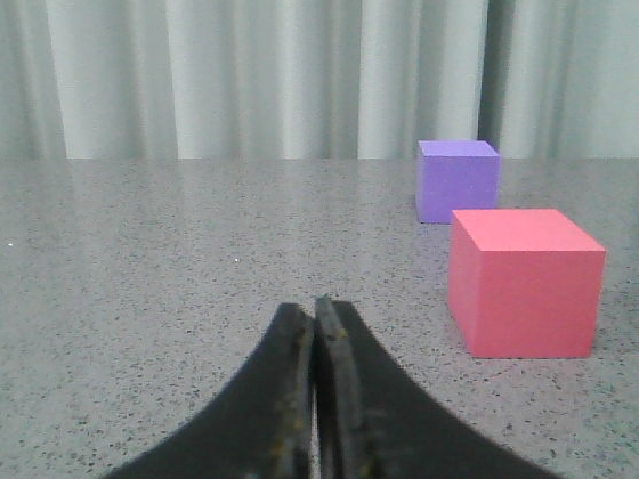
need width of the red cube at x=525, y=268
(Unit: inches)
3.2 inches

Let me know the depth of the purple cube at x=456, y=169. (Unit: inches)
18.2 inches

